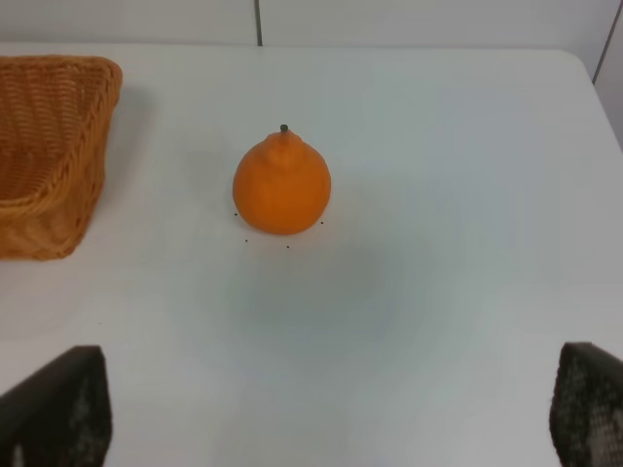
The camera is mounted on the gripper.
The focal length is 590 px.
1. In 3D, how far are the fingertips from the orange located at (281, 185), in centimeters?
34.2 centimeters
